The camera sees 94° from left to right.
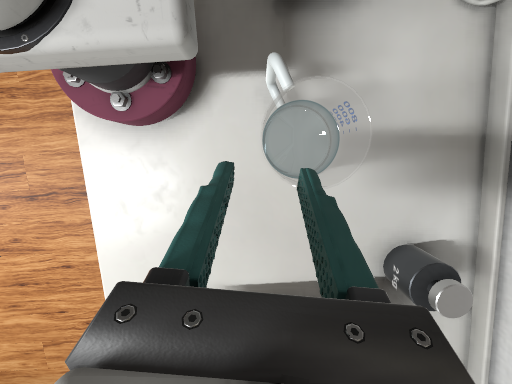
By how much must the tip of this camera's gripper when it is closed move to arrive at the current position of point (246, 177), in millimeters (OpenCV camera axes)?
(-21, -10, 185)

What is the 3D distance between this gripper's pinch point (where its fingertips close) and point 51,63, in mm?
181

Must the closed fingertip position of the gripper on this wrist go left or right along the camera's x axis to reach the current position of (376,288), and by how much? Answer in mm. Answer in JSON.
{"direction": "right", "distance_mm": 31}

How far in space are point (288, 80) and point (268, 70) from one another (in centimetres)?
4.2

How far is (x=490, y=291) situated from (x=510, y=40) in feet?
1.117

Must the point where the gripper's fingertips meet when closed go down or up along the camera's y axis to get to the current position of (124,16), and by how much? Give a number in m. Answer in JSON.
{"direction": "up", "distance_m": 0.100}

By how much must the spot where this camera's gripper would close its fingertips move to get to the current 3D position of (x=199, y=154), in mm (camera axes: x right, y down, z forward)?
(-90, -43, 180)

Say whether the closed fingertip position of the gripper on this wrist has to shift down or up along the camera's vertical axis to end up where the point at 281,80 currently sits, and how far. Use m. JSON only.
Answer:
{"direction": "up", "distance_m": 0.093}

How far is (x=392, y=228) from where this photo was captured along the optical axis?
364 mm

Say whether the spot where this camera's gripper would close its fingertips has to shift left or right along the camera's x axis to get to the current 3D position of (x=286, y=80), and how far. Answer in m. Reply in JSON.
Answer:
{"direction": "right", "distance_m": 0.021}

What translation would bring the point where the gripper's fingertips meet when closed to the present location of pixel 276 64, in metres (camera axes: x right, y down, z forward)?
(0.012, -0.107, 0.053)

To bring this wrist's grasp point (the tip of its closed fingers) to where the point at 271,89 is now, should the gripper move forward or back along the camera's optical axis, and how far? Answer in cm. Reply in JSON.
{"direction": "forward", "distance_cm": 13.0}

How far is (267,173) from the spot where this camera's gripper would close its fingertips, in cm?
18.5

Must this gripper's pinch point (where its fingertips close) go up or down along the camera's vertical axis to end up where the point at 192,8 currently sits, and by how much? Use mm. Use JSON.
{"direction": "up", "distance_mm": 122}

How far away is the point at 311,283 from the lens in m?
0.378

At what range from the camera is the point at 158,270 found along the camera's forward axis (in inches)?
2.93

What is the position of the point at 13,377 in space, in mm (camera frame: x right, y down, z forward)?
(-1465, 1120, 1440)

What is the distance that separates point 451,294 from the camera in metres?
0.276

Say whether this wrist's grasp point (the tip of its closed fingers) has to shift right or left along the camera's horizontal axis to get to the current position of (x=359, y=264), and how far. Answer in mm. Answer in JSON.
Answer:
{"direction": "right", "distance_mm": 30}

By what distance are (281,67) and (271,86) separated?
7.7cm
